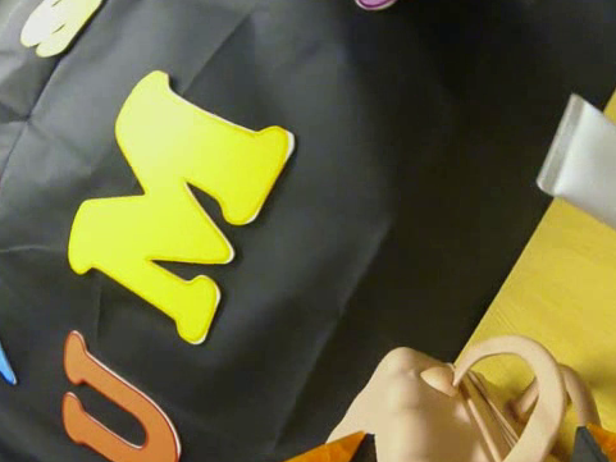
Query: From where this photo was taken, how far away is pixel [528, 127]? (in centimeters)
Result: Roughly 43.2 cm from the viewpoint.
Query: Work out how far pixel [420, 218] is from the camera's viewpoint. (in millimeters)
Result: Pixel [420, 218] sits about 467 mm away.
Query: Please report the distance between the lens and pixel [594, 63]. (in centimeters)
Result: Maybe 39.6 cm.
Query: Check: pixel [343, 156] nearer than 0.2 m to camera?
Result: No.
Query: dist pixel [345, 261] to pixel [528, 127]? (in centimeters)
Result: Around 29.5 cm, point to point.
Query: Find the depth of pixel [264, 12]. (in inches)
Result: It's roughly 19.1 in from the lens.
